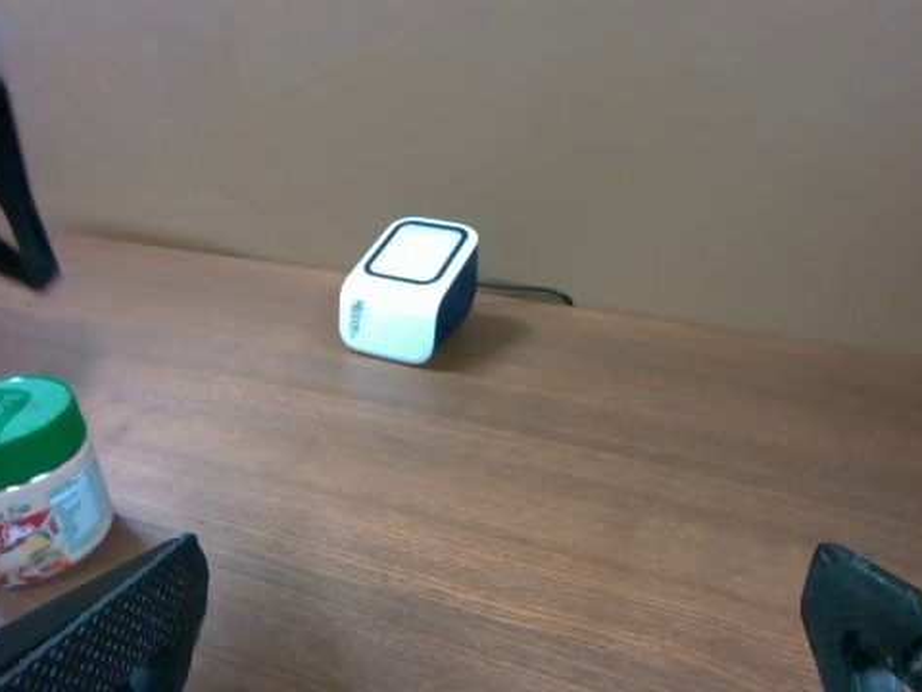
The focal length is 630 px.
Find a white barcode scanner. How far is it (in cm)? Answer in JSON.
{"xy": [410, 285], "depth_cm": 50.3}
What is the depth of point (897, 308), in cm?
55.2
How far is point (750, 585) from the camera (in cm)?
32.3
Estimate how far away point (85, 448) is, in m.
0.308
